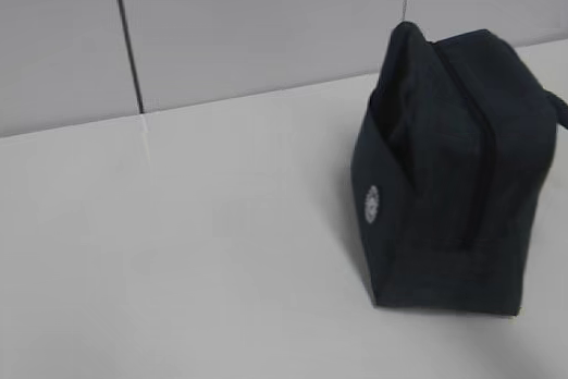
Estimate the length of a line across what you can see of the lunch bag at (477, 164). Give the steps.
Actual span ≈ 19.7 cm
Edges: (428, 309), (515, 53)
Span in pixels = sqrt((515 - 428)^2 + (309 - 53)^2) = 270 px
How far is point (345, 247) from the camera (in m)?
0.456
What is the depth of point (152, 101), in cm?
63.6
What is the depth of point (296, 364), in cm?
37.6
